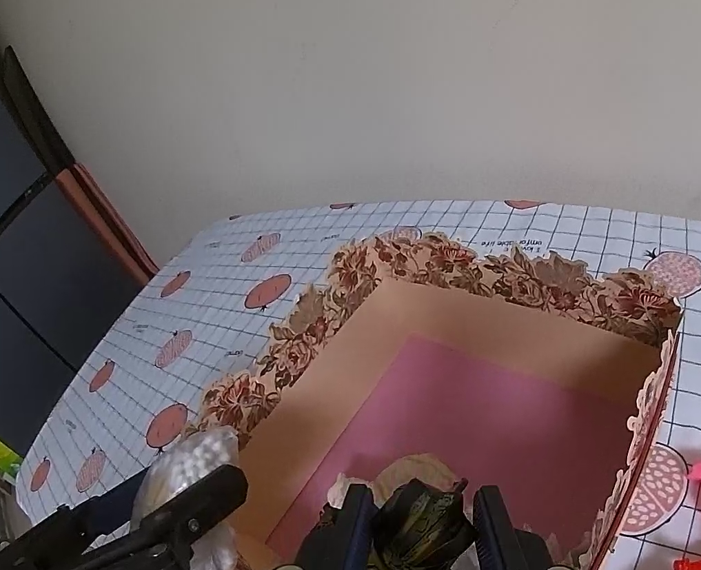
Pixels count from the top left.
[INFO] 3D dist point [98, 198] to point [666, 491]: 180.1 cm.
[INFO] far object point [59, 376] vs point [666, 491]: Point [59, 376].
[INFO] direct distance point [187, 312]–point [555, 166]: 56.3 cm.
